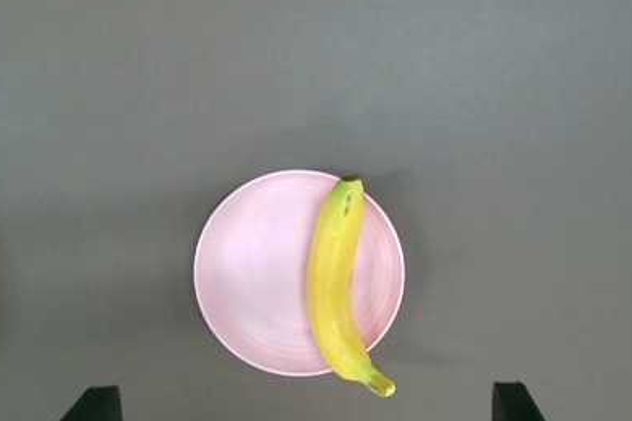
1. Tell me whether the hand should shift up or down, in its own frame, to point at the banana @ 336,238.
Down
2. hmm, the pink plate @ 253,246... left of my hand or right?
Left
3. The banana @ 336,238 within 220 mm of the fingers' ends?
Nope
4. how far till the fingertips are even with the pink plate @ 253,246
431 mm
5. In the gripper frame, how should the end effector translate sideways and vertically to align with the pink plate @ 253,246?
Left 76 mm / down 66 mm
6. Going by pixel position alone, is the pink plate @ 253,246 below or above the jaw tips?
Above
